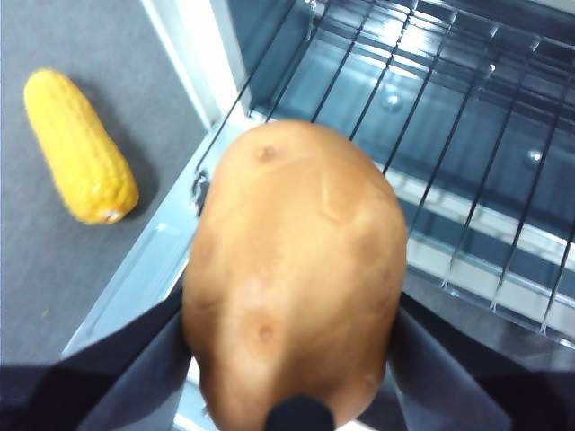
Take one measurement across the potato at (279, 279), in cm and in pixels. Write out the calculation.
True size ≈ 5.2 cm
Edges: (190, 261), (397, 303)
Size in the image = √((397 − 190)² + (303 − 261)²) = 211 px
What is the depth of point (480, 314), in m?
0.266
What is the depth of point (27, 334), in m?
0.273
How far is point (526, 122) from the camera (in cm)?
26.5
